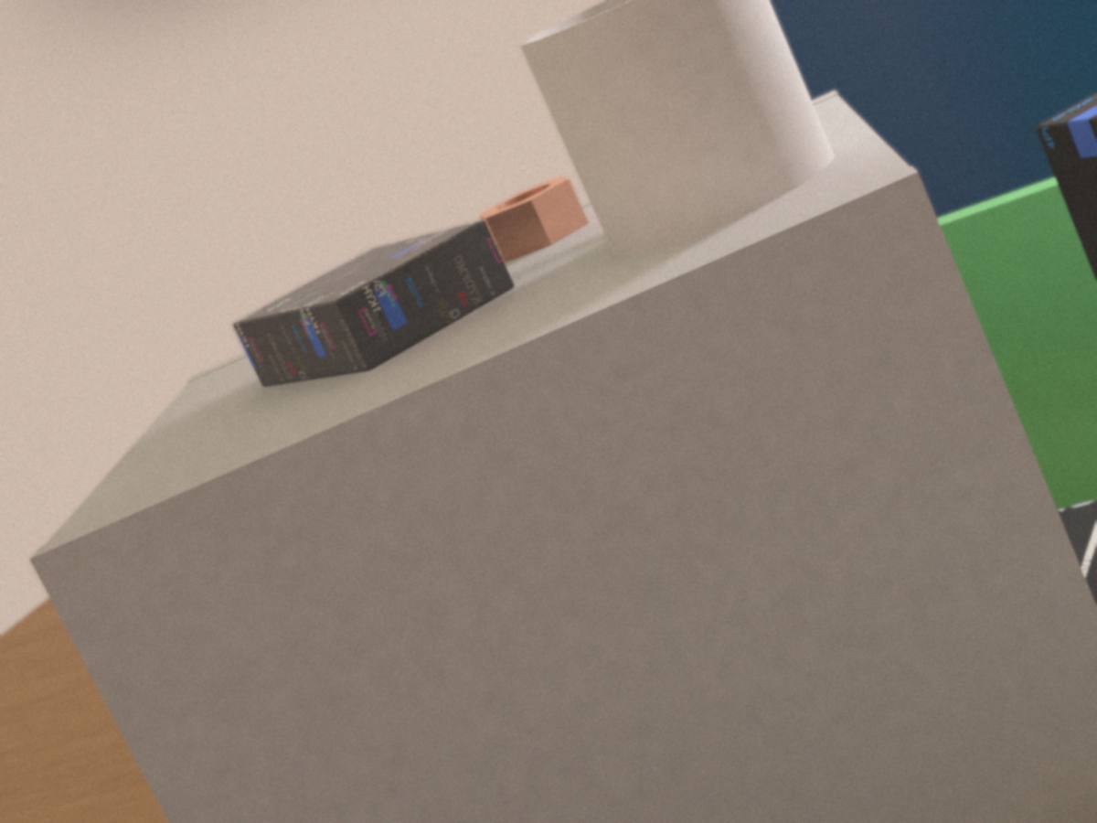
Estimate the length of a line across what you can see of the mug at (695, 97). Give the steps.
Real size ≈ 8.6 cm
Edge pixels: (568, 154), (791, 55)
Size in the image = √((791 - 568)² + (154 - 55)²) = 244 px
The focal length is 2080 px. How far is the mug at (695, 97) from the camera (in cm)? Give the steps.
Depth = focal length × real size / size in the image = 2080 × 8.6 / 244 = 73.3 cm
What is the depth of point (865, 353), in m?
0.67
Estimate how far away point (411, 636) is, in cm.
69.7
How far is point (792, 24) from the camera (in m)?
1.95
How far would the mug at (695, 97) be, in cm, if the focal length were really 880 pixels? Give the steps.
Depth = focal length × real size / size in the image = 880 × 8.6 / 244 = 31.0 cm
